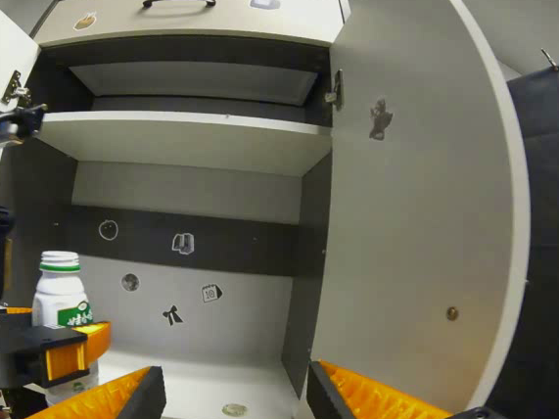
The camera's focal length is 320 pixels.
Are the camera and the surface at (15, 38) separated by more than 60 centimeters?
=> No.
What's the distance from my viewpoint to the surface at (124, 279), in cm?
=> 54.4
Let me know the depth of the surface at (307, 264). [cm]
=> 50.2
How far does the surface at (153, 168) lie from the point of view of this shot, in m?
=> 0.584
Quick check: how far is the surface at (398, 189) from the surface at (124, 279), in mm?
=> 534
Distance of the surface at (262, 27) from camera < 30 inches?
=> Yes.
